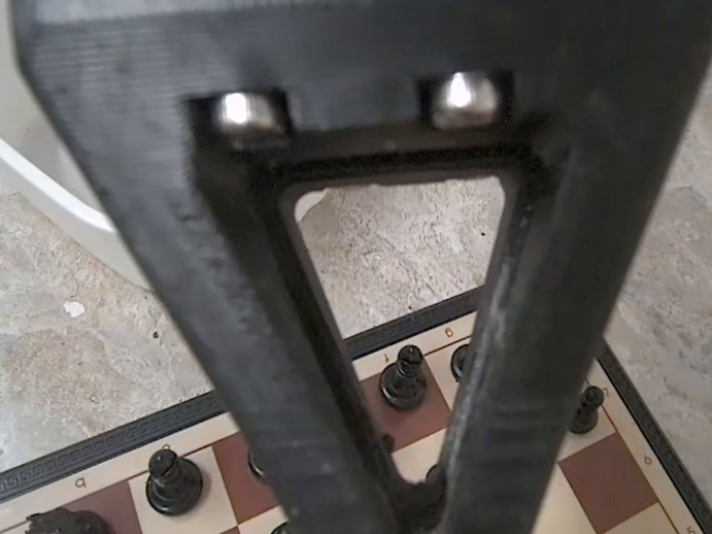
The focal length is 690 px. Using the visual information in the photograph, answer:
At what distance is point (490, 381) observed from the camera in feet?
0.242

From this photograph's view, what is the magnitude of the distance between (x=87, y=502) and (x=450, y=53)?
0.250m

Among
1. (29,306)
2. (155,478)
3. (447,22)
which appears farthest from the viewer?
(29,306)

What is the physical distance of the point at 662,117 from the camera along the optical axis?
0.061 metres

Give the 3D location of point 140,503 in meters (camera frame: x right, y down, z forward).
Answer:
(-0.078, 0.082, 0.265)

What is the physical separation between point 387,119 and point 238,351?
0.026m

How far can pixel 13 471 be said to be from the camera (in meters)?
0.270

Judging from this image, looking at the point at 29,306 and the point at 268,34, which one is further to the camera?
the point at 29,306

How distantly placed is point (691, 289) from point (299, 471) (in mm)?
330

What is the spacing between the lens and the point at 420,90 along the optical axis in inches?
2.44

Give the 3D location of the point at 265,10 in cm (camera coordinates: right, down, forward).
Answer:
(-0.7, -1.9, 5.7)

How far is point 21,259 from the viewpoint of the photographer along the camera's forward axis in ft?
1.091

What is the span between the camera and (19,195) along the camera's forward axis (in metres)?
0.349

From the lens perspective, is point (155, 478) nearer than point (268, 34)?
No

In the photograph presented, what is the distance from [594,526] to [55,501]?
0.205 metres

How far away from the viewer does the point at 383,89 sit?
6.1 cm

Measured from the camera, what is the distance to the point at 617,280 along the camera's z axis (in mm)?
69

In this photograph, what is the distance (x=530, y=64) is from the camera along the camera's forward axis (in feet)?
0.194

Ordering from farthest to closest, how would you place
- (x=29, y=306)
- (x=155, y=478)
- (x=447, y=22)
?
(x=29, y=306)
(x=155, y=478)
(x=447, y=22)

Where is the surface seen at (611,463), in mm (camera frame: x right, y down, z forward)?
(108, 78, 282)

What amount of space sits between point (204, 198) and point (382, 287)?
0.275 m

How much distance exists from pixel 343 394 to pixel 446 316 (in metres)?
0.238

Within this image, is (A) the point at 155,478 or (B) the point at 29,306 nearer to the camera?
(A) the point at 155,478
